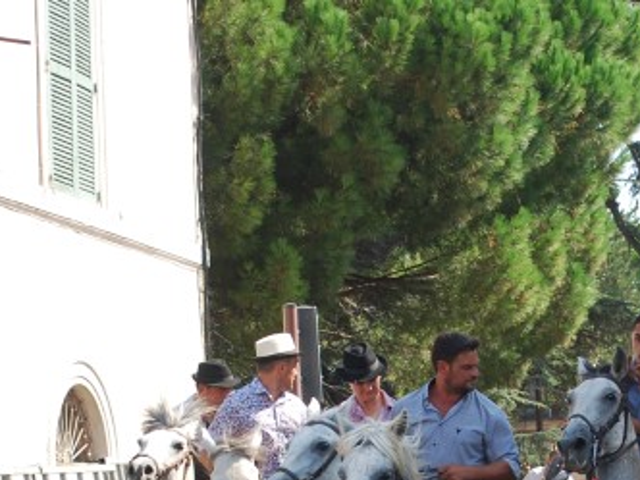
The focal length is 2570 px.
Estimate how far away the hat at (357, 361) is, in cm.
1280.0
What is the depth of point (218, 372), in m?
14.335
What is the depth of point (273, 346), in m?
12.785
